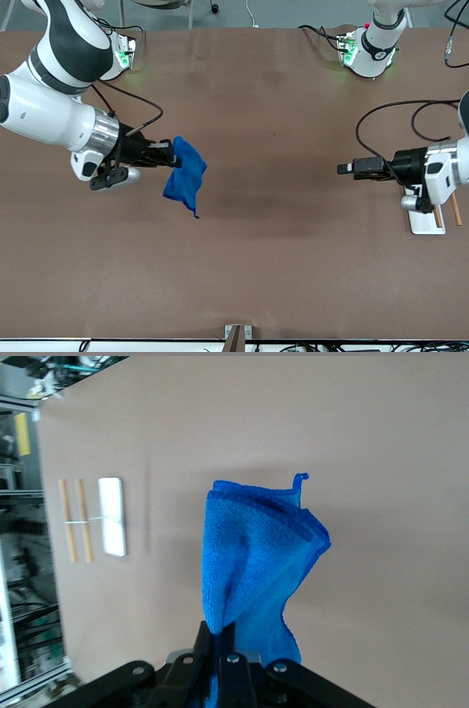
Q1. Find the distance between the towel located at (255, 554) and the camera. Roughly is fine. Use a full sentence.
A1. From the lens, the towel located at (255, 554) is about 6 inches away.

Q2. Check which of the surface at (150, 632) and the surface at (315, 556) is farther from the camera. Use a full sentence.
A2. Of the surface at (150, 632) and the surface at (315, 556), the more remote from the camera is the surface at (150, 632).

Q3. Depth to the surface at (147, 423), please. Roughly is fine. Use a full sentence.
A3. The camera is separated from the surface at (147, 423) by 28 inches.

